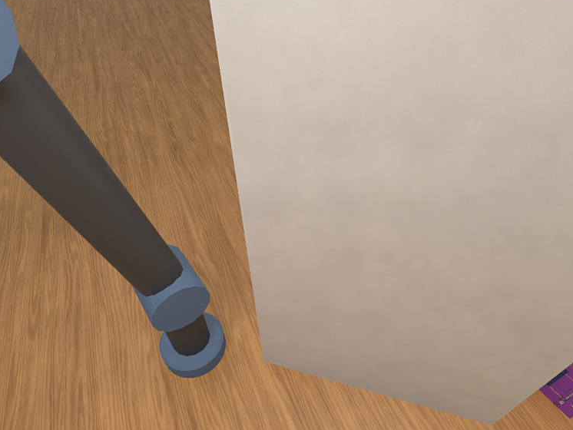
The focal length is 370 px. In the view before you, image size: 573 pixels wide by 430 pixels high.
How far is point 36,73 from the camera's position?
25.2 cm

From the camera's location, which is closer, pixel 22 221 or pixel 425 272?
pixel 425 272

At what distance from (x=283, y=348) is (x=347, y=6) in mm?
446

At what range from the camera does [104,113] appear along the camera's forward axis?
1123mm

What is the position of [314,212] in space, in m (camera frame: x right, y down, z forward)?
(0.024, -0.002, 0.316)

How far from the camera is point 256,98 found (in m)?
0.256

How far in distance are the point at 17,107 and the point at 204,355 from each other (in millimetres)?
419

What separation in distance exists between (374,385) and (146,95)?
42.76 inches

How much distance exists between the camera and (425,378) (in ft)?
1.530

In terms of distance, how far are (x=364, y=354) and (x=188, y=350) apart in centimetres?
25.3

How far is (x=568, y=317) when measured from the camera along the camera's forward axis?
316 mm

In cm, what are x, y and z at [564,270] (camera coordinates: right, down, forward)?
(21.5, 4.3, 28.2)

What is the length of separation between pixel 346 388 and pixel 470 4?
51.2 cm

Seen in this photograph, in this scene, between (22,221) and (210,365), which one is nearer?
(210,365)

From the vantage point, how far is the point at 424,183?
26.4 centimetres

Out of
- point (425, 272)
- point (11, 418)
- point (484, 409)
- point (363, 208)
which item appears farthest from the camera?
point (11, 418)

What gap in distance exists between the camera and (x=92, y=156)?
30.1 cm

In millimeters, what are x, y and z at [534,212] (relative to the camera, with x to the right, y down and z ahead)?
(173, -2, 254)

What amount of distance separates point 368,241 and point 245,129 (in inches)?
5.58

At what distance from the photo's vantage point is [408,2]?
191mm

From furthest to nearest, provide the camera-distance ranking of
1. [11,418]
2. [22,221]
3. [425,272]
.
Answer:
[22,221]
[11,418]
[425,272]

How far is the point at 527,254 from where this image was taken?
0.923 ft
